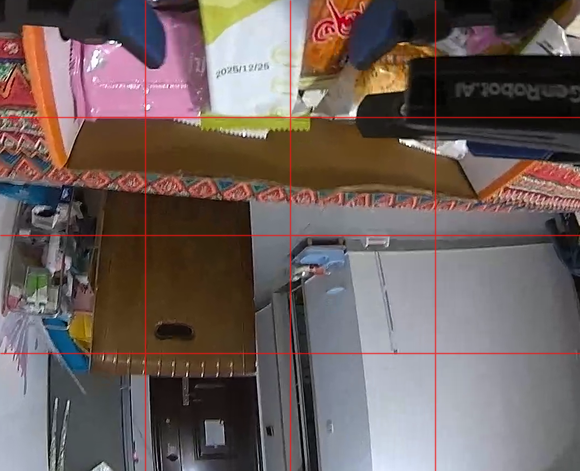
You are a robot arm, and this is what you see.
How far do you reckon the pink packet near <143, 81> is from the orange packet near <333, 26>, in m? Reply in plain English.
Estimated: 0.10 metres.
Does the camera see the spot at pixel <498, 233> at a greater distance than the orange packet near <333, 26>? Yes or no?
Yes
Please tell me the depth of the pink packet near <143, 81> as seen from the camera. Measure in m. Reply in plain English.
Estimated at 0.19 metres.
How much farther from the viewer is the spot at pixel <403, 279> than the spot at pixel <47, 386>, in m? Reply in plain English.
0.71 metres more distance.
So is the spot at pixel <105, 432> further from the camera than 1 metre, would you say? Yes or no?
Yes
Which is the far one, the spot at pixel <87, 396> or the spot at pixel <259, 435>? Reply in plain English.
The spot at pixel <259, 435>, by depth.
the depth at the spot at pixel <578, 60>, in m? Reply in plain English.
0.07 metres.
